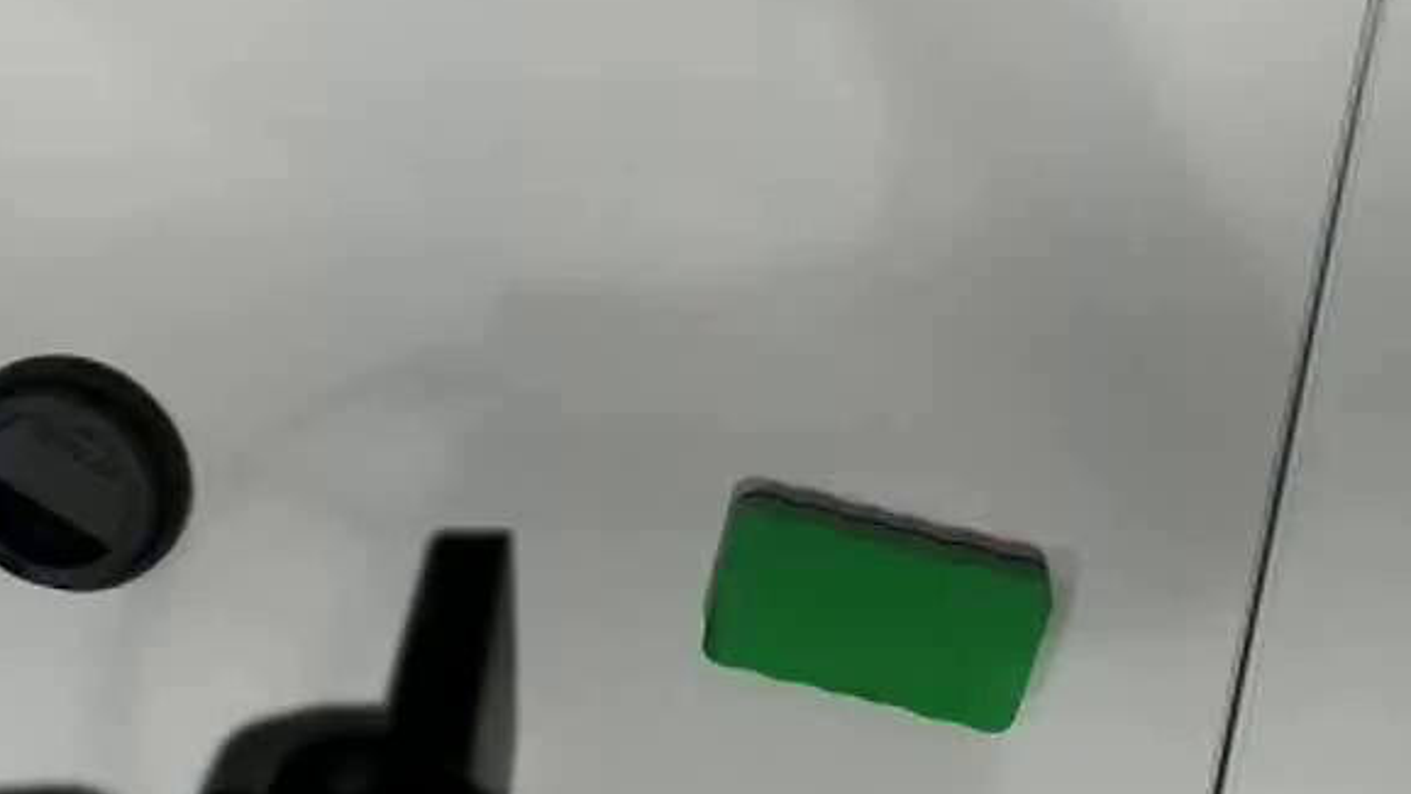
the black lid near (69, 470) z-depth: 58.6 cm
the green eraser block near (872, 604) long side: 10.6 cm
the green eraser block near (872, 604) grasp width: 6.1 cm
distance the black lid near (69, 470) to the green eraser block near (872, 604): 26.5 cm
